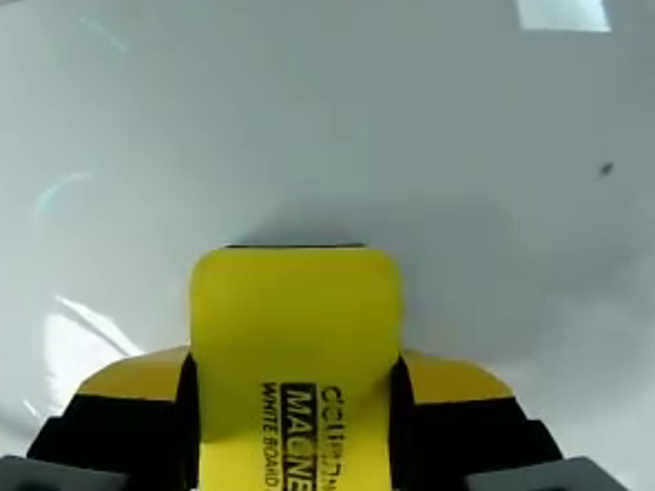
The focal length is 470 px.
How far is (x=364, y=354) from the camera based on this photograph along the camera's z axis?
102mm

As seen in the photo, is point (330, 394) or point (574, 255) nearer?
point (330, 394)

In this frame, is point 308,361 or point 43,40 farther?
point 43,40

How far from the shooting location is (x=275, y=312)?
0.101 metres

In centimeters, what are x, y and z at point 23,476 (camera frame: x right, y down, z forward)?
(-4.4, 3.8, 5.3)

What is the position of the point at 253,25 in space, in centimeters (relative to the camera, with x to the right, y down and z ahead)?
(-2.3, -6.8, 13.2)

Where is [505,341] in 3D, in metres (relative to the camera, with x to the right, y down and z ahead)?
(0.055, 0.031, 0.136)

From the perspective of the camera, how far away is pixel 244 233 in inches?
5.25

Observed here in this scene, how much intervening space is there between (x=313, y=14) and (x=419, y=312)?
97 mm

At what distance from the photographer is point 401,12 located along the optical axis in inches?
5.25

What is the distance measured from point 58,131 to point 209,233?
0.062 meters

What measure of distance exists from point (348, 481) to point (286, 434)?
0.019m

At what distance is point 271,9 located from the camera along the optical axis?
132 millimetres

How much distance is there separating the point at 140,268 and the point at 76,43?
0.080 metres

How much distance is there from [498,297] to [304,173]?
0.070m

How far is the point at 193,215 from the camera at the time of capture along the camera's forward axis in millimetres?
133

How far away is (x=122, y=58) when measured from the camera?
0.431 ft

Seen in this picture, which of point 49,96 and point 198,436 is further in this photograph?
point 49,96

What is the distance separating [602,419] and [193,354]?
0.137 meters

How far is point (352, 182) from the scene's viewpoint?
13.4 cm

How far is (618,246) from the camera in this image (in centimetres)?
13.6
